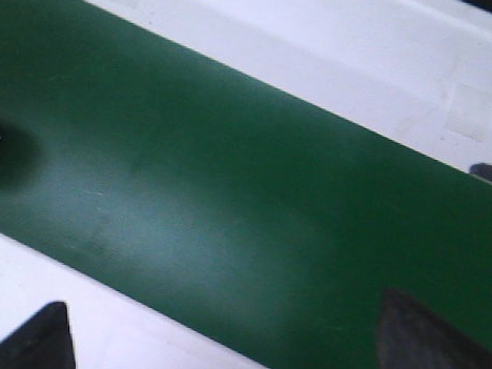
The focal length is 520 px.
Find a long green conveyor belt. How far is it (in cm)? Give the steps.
Position in the image: (255, 217)
Opposite edges: (161, 312), (263, 84)
Apparent size = √((263 - 161)² + (312 - 84)²) = 250 px
Physical size ≈ 14.5 cm
Distance from the camera = focal length × physical size / apparent size = 520 × 14.5 / 250 = 30.2 cm
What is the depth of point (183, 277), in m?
0.282
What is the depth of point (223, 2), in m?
0.406
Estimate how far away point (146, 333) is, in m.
0.341
